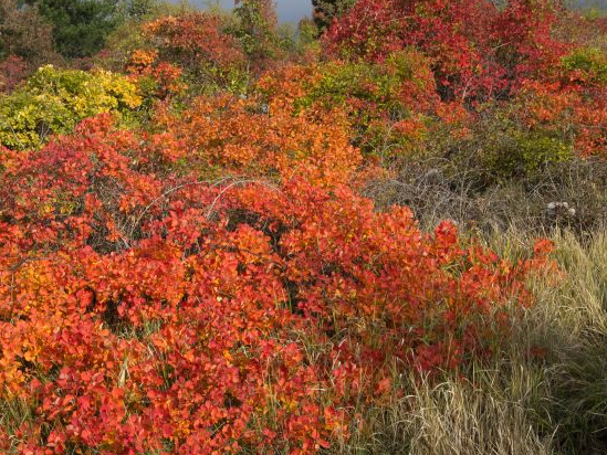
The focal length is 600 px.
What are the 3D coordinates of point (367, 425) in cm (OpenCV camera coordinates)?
(34, 108, 332)

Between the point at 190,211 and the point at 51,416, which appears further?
the point at 190,211

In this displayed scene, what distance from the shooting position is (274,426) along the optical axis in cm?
330

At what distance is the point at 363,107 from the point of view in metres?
9.12

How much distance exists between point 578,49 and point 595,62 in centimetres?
98

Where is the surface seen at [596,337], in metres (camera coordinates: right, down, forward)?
(1.80, 0.68, 3.87)

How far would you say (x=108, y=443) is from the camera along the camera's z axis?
122 inches

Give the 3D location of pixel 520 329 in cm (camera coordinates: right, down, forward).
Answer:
(130, 61, 373)

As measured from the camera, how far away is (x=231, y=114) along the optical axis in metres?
8.29

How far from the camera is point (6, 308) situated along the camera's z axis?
154 inches

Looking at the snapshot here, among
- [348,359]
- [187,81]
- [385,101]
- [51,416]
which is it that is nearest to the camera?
[51,416]

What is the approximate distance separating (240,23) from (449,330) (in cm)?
1489

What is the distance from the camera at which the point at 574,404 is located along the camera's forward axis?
3.31 metres

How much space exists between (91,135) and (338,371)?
372cm

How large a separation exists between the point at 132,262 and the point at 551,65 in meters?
10.2

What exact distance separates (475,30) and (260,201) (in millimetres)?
8622

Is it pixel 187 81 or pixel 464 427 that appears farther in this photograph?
pixel 187 81

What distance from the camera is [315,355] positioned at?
3896mm

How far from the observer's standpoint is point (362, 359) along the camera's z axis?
372 cm

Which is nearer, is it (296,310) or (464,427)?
(464,427)

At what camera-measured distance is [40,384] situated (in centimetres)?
362

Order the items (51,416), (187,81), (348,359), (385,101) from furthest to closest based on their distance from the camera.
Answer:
1. (187,81)
2. (385,101)
3. (348,359)
4. (51,416)

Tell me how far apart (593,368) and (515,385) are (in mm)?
517
